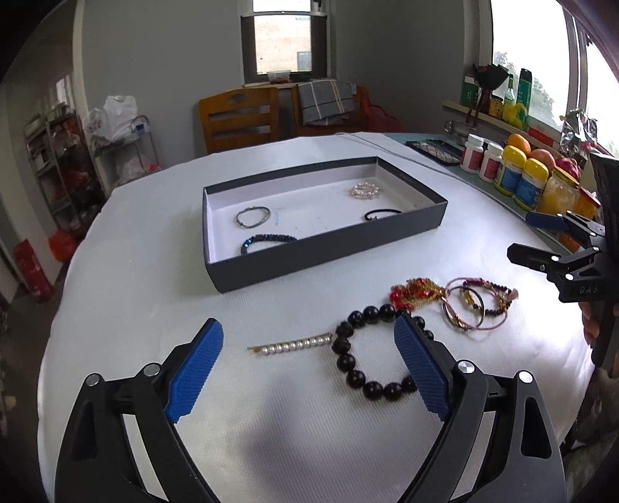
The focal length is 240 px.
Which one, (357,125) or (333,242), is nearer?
(333,242)

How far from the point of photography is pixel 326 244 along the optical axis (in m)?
0.231

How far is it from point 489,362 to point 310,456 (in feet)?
0.554

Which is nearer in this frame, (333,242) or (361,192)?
(333,242)

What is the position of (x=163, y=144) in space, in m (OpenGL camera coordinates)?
(-0.791, 0.601, -1.007)

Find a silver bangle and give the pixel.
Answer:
[253,216]

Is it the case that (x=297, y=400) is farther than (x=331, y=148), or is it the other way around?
(x=331, y=148)

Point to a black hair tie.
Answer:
(381, 214)

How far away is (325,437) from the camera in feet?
0.418

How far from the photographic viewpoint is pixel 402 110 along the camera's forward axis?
1.062 m

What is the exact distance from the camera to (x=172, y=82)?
0.811 metres

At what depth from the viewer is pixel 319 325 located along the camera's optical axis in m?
0.196

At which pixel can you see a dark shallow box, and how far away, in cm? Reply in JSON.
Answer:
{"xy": [325, 248], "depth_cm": 23.5}

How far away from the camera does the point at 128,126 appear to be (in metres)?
0.723

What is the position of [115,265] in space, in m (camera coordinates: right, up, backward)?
(-0.275, -0.014, -0.254)

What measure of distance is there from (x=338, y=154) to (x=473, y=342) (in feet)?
1.511

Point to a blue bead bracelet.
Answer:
(267, 238)

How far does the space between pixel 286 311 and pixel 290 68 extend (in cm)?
145.0

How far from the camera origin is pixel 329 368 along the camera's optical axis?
167 mm

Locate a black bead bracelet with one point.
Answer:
(360, 356)

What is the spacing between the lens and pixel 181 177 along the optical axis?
0.451 metres

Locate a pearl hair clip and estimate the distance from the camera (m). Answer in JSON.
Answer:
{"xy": [292, 345], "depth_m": 0.179}

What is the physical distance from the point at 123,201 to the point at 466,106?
1285 mm
